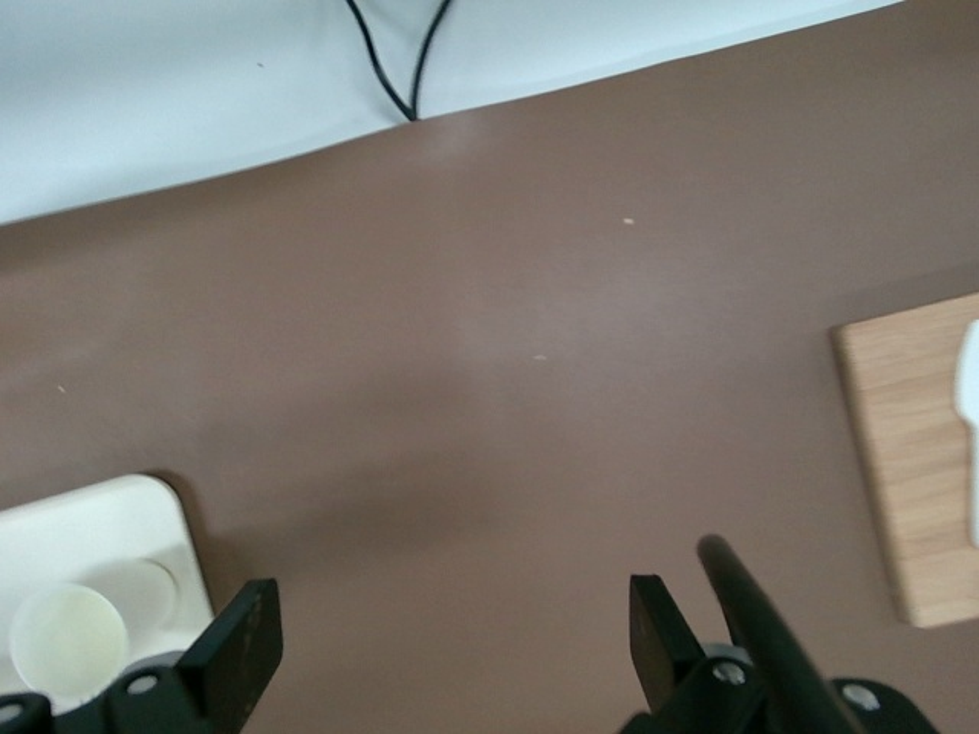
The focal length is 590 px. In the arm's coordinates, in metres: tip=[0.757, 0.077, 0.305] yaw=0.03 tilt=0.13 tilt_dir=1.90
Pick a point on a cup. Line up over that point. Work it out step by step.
Cup: at (68, 636)
Spot straight below the gripper: (491, 448)
Error right in the image: about -0.299 m
Error up in the image: about -0.123 m
Image right, in the arm's axes = (cos(yaw), sin(yaw)) = (cos(0.03), sin(0.03)) = (1.000, 0.030)
Image up, in the arm's axes = (-sin(yaw), cos(yaw)) = (-0.030, 1.000)
Move = error right * image right + error up * image up = -0.299 * (1.000, 0.030) + (-0.123) * (-0.030, 1.000) = (-0.295, -0.132) m
New position = tip + move = (0.757, 0.077) + (-0.295, -0.132) = (0.462, -0.055) m
Distance to move = sqrt((-0.295)^2 + (-0.132)^2) = 0.323 m
Already lined up (within 0.02 m)? 0.323 >= 0.02, so no
